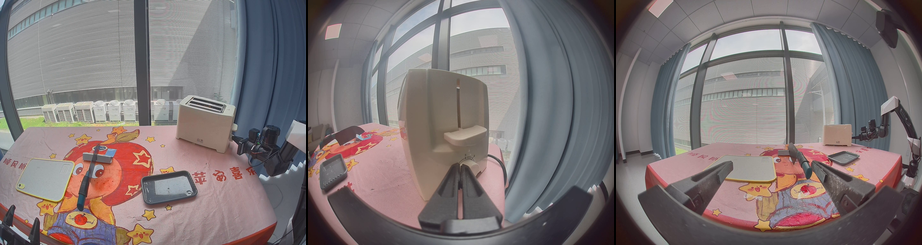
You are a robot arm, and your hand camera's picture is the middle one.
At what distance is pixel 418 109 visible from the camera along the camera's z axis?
0.223 feet

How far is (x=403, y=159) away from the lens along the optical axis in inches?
6.60

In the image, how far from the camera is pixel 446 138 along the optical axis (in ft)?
0.27

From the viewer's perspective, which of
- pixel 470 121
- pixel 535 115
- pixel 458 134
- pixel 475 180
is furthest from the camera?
pixel 535 115

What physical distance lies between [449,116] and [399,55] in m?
1.56

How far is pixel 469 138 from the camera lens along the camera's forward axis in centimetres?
7.8

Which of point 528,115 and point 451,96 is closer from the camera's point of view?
point 451,96

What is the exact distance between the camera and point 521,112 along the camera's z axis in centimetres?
31.9

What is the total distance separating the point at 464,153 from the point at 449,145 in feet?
0.08

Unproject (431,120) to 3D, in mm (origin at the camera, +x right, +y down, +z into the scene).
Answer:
(-29, -1, 77)

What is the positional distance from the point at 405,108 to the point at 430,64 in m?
0.85

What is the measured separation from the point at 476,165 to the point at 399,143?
0.28 m

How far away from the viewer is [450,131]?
0.295 ft

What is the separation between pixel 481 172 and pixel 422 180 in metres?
0.11

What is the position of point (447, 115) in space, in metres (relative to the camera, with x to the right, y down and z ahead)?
(-0.014, -0.006, 0.087)

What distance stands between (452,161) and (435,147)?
0.091ft

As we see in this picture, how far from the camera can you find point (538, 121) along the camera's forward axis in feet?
0.84

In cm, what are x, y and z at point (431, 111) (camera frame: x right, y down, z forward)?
(-2.8, -1.0, 7.6)

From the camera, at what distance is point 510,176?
38.9cm

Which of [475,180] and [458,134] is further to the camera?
[458,134]

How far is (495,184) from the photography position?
109mm

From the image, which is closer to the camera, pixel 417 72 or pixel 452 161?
pixel 417 72

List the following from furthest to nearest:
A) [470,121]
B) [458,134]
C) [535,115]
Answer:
[535,115] > [470,121] > [458,134]
